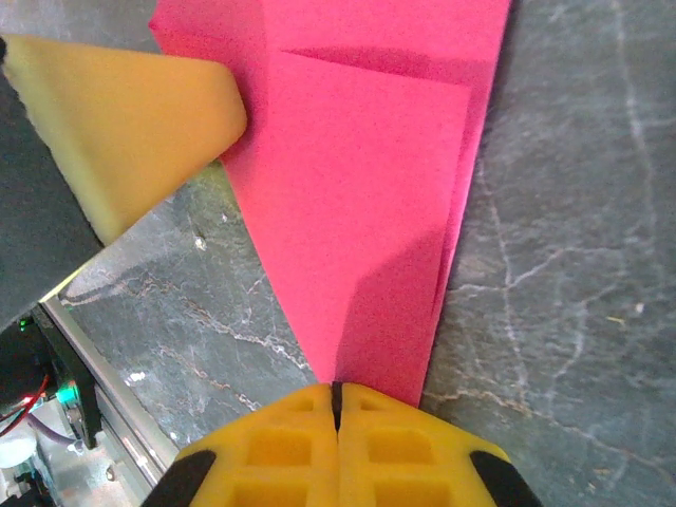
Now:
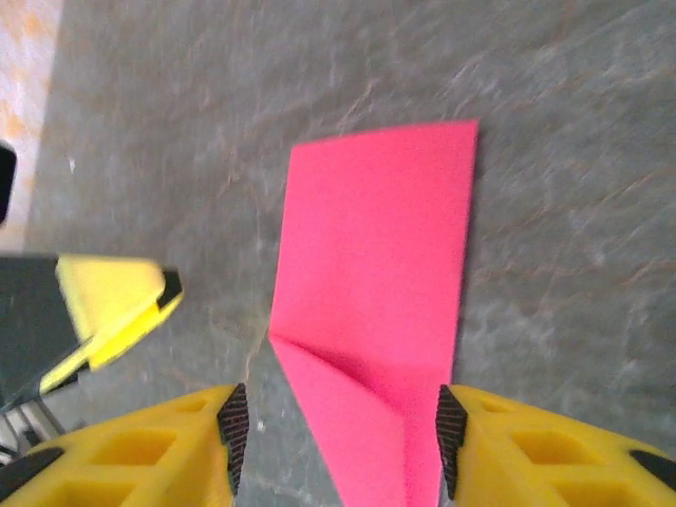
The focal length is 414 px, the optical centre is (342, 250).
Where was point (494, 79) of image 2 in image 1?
out of view
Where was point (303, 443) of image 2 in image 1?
[260, 266]
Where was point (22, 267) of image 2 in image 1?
out of view
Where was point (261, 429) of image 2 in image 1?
[201, 247]
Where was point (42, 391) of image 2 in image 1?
moved
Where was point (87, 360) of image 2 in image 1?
out of view
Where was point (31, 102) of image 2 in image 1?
out of view
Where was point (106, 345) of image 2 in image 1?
out of view
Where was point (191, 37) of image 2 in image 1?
out of view
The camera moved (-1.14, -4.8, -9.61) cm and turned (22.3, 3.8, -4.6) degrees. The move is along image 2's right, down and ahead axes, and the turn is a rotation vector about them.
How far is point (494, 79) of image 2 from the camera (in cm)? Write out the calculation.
Same point in image 1: out of view, so can't triangulate
Depth ≈ 15.0 cm
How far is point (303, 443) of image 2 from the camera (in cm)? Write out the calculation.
Same point in image 1: (260, 266)
Lens distortion: small
Without the rotation = (260, 266) rotated by (-22.3, -3.8, 4.6) degrees = (213, 431)
Shift in x = 213 - 303 = -90 px
Pixels from centre = 213 - 342 = -129 px
Depth = (focal length * move right - pixels from centre * move ahead) / shift = (414 * (-1.14) - (-129) * (-9.61)) / (-90) = (-471.96 - 1239.69) / (-90) = -1711.65 / (-90) = 19.0 cm
